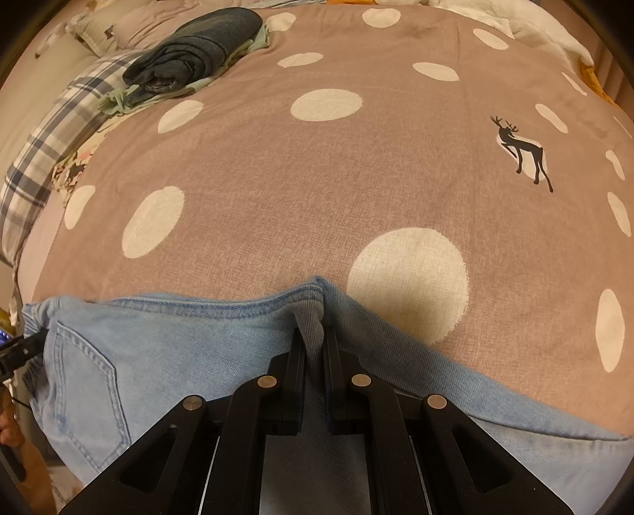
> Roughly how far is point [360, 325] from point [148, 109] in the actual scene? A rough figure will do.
Approximately 45 cm
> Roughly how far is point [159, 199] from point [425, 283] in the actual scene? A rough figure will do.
Approximately 21 cm
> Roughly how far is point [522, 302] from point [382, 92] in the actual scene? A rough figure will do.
Approximately 22 cm
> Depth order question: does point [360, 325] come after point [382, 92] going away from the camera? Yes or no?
No
